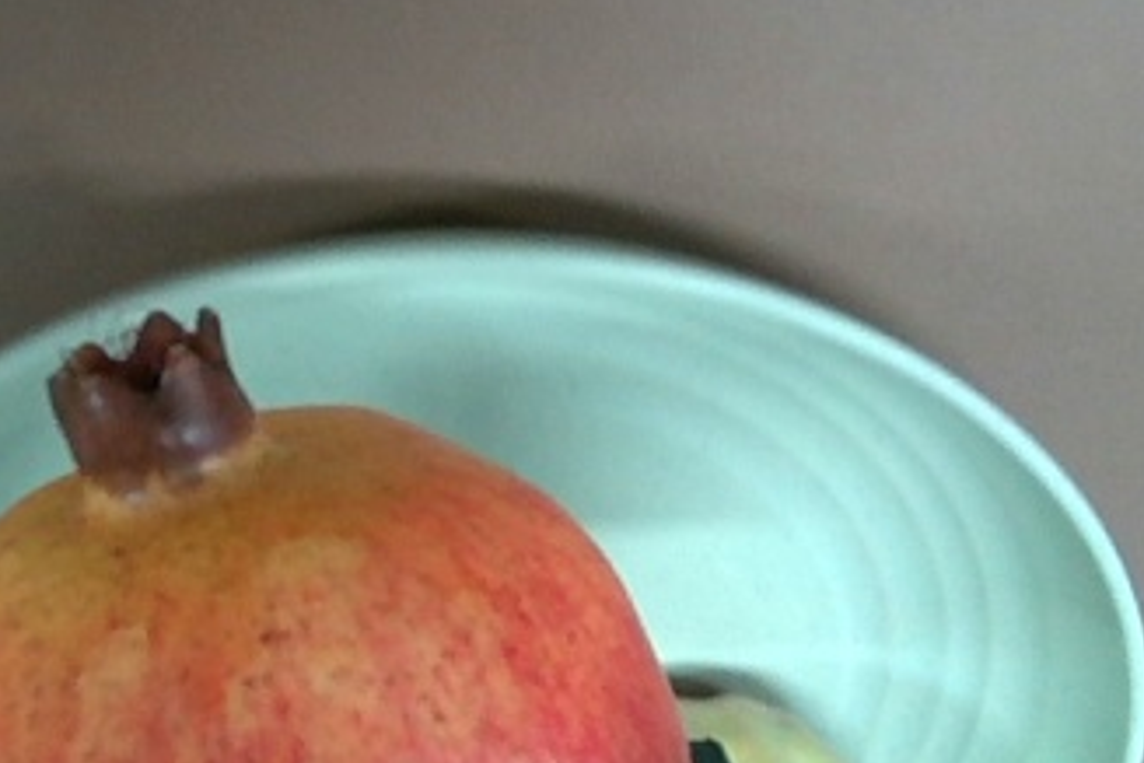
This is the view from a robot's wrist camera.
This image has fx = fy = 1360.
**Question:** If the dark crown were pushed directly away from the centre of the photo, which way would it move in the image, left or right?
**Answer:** Left.

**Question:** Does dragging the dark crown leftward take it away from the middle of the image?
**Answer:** Yes.

